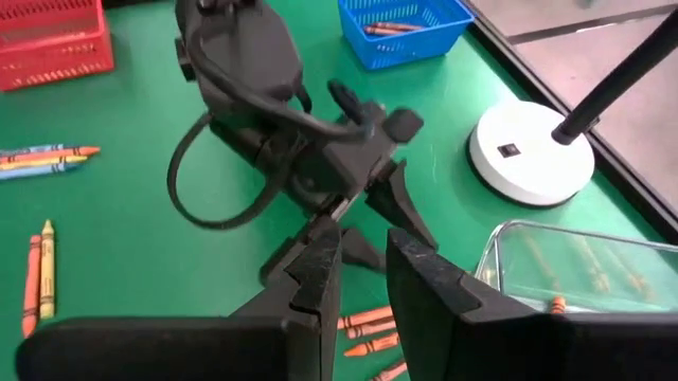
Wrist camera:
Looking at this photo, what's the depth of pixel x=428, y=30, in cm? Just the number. 42.1
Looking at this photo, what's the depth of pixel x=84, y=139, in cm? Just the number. 37.6
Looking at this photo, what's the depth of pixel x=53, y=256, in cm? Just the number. 30.4
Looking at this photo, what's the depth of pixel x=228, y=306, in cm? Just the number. 29.1
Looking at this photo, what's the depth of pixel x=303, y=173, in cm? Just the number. 24.3
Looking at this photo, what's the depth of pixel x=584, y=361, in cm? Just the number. 3.6
